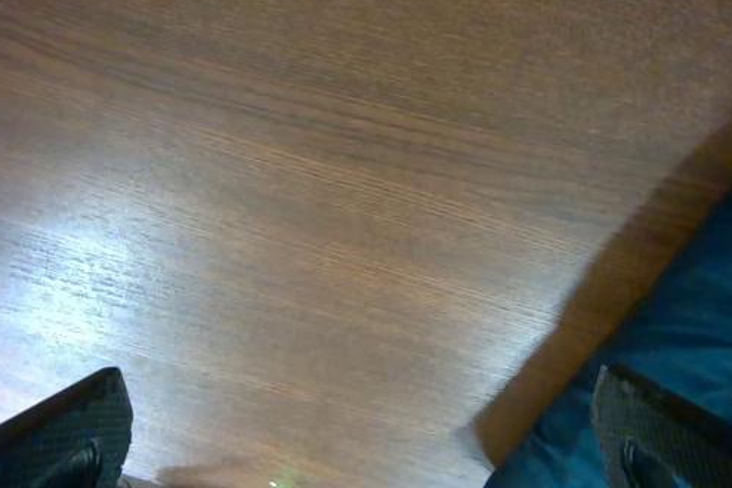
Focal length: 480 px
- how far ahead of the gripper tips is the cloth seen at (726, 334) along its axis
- 0.112 m.
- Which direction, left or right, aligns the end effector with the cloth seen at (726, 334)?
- Right.
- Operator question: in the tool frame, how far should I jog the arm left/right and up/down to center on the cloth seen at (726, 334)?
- Right by 0.176 m; down by 0.078 m.
